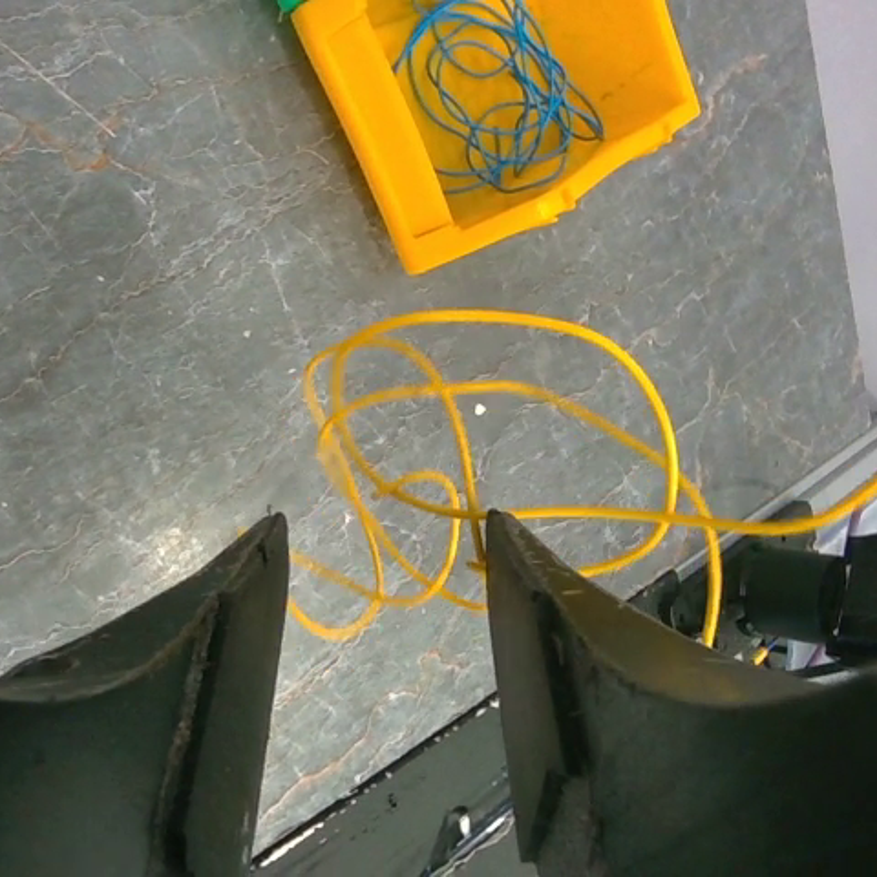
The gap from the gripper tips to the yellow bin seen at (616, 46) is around 0.341 m.
